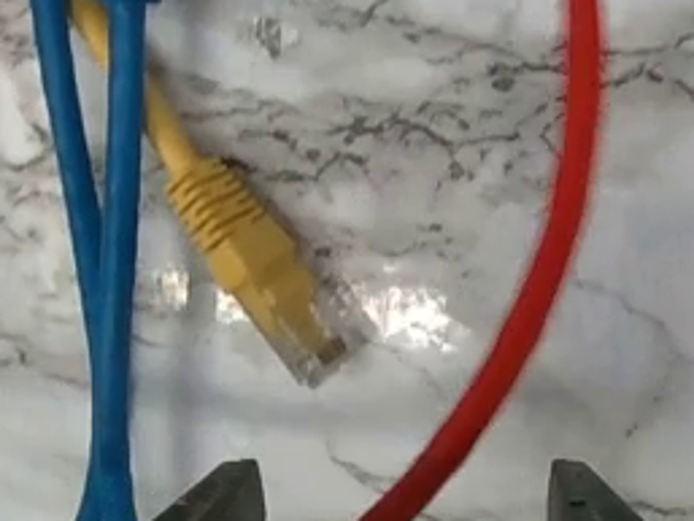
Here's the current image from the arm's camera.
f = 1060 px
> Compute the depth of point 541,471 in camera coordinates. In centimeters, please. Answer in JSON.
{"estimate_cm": 18.5}
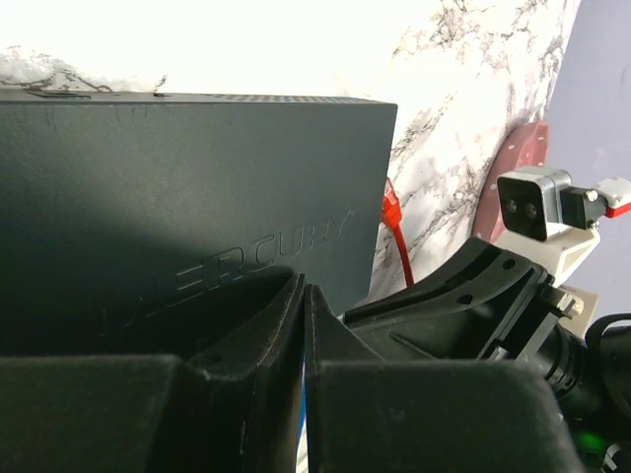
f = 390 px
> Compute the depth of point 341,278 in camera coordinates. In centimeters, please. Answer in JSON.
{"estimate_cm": 17.8}
